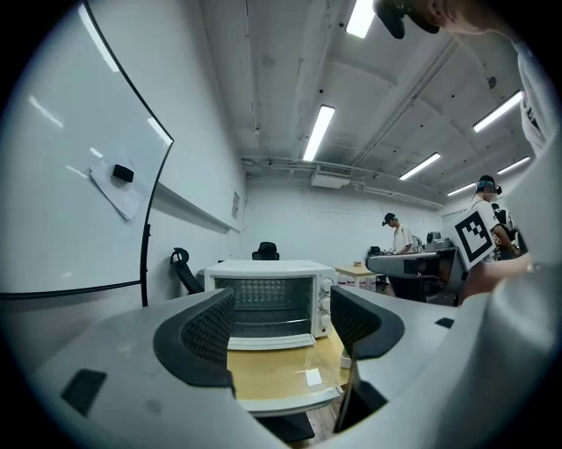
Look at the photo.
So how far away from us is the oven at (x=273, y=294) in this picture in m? about 0.58 m
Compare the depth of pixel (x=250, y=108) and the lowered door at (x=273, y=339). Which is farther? pixel (x=250, y=108)
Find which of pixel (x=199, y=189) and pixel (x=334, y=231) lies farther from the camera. pixel (x=334, y=231)
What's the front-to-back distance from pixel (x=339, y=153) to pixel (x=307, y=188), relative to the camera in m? about 0.66 m
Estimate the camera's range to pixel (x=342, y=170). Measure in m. about 2.96 m
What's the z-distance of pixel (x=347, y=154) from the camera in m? about 2.88 m
